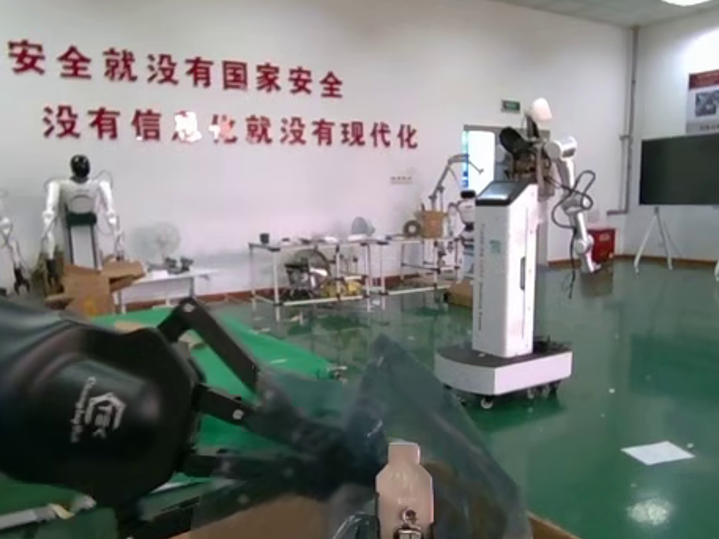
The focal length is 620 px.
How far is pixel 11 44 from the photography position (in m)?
5.613

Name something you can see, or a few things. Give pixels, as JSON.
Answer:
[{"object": "graphics card", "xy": [410, 533]}]

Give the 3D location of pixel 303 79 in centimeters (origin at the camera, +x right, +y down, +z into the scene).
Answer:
(-58.8, -199.4, 666.0)

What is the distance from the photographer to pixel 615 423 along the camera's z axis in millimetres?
2936

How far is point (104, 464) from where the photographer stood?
25.7 centimetres

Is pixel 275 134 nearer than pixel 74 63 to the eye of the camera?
No

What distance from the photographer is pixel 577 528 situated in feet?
6.680

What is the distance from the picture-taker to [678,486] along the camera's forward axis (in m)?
2.292

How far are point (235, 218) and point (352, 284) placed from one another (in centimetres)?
144.1

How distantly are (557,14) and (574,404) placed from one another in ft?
19.638

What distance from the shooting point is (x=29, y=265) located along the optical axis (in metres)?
5.717

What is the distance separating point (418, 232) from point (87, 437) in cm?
618.9

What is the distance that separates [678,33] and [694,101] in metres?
0.856

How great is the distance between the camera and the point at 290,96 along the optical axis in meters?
6.623

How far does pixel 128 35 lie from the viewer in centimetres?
599.3

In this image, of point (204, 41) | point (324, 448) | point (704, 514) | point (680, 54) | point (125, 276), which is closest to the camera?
point (324, 448)

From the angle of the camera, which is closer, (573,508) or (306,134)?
(573,508)

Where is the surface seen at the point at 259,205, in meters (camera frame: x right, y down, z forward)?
(-1.048, -0.661, 6.567)
